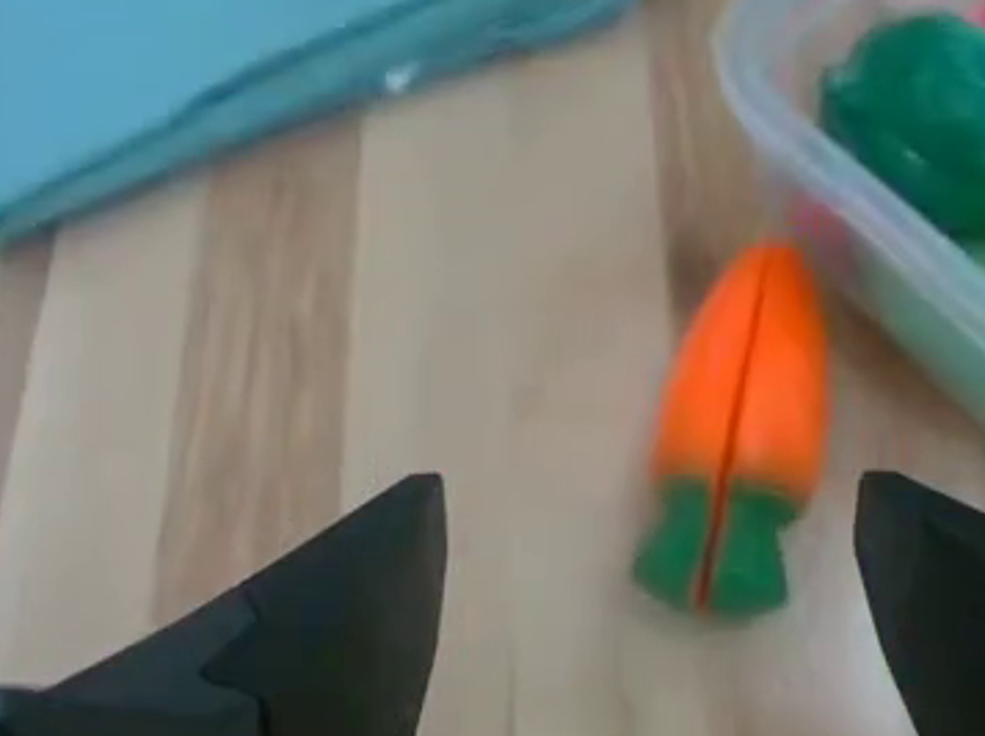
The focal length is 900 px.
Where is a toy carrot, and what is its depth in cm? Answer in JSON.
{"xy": [735, 425], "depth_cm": 19.4}
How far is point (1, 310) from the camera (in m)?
0.253
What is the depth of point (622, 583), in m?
0.217
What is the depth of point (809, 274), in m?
0.223
